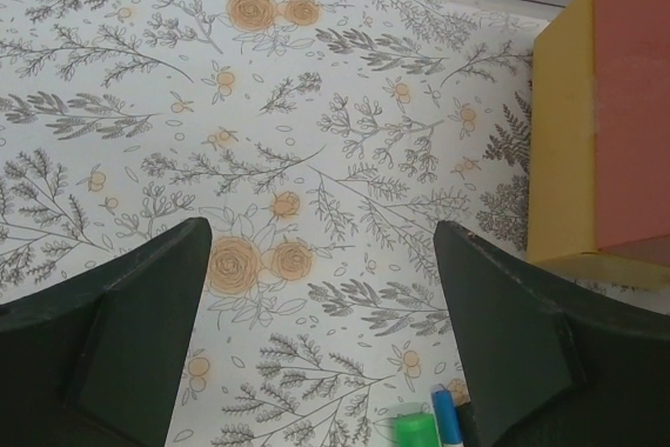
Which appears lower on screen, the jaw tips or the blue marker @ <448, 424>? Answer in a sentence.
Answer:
In the camera image, the blue marker @ <448, 424> appears lower than the jaw tips.
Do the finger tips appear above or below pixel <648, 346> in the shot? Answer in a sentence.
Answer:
In the shot, the finger tips are above pixel <648, 346>.
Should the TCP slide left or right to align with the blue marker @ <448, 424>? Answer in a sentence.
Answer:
The lateral correction needed for the blue marker @ <448, 424> is to the right.
